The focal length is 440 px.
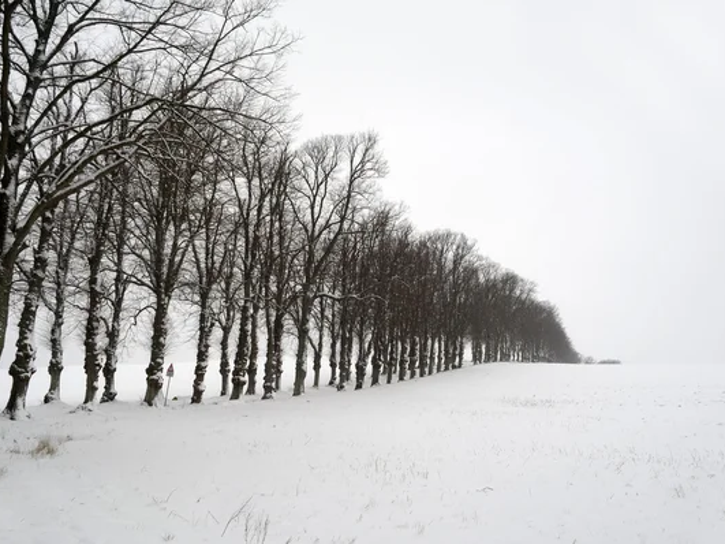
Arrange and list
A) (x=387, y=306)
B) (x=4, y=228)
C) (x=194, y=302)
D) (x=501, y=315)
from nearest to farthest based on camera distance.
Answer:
1. (x=4, y=228)
2. (x=194, y=302)
3. (x=387, y=306)
4. (x=501, y=315)

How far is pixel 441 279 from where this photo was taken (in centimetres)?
4314

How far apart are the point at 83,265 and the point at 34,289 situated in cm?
850

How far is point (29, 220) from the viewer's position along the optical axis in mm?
8192

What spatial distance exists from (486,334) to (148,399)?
46206 millimetres

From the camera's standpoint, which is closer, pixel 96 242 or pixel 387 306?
pixel 96 242

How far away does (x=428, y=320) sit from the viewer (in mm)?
40041

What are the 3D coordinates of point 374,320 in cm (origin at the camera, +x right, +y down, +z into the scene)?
(89, 340, 3108)

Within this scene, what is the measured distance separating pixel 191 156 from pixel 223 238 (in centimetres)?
1417

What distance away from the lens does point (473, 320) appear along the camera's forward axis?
50.7 metres

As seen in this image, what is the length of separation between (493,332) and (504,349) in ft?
42.9

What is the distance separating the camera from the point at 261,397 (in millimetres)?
24521

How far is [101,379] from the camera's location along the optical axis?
186 feet

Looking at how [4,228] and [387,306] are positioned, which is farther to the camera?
[387,306]

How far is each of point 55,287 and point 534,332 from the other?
7535 centimetres

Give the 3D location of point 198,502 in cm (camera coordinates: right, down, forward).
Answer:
(-237, 334, 648)

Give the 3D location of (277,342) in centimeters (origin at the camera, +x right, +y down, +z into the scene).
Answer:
(-491, 410, 2597)

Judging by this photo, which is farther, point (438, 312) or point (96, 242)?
point (438, 312)

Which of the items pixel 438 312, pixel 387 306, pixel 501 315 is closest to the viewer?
pixel 387 306

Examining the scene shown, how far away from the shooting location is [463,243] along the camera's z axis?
1844 inches

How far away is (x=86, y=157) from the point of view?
8421mm

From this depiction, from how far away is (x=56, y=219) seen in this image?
17522 mm

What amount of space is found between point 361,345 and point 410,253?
8.47 m
